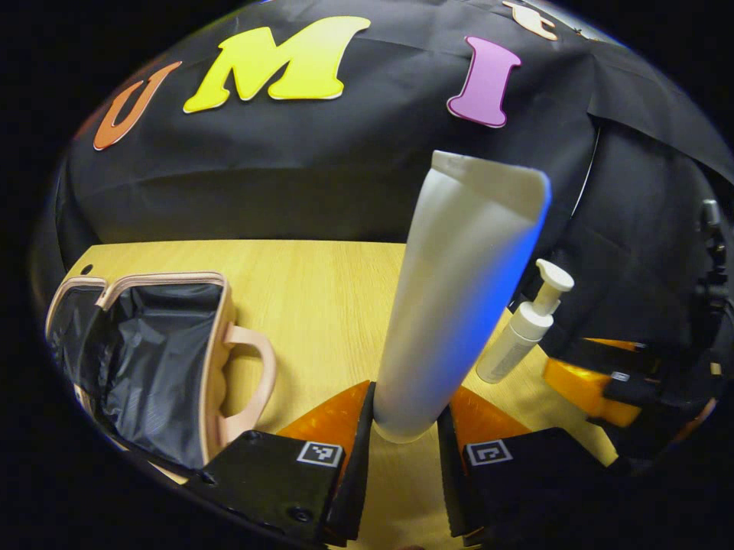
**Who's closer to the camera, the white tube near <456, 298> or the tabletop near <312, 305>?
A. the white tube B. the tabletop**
A. the white tube

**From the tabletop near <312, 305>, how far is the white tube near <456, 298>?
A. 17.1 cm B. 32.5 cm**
B. 32.5 cm

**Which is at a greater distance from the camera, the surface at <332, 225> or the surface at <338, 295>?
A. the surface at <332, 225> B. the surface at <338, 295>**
A. the surface at <332, 225>

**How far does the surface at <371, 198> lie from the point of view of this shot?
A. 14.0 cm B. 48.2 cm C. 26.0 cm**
B. 48.2 cm

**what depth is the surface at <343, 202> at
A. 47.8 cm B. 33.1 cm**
A. 47.8 cm

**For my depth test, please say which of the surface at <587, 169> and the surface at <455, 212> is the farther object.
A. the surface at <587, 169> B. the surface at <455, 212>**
A. the surface at <587, 169>

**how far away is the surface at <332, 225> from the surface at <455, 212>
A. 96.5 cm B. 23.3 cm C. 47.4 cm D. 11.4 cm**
C. 47.4 cm

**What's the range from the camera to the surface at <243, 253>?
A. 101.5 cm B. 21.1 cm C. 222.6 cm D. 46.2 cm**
D. 46.2 cm

